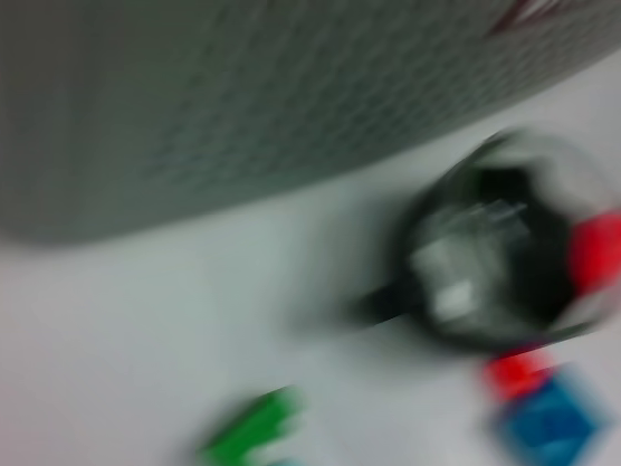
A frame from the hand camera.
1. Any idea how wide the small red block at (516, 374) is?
1.6 centimetres
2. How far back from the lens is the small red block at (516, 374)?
26.2 centimetres
